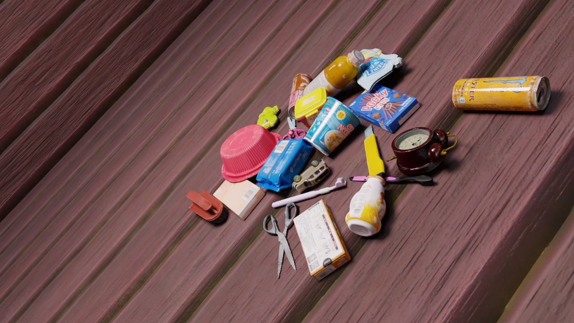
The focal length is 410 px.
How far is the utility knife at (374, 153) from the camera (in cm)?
84.7
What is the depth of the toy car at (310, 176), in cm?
90.1
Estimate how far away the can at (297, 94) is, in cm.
113.7
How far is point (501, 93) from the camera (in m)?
0.690
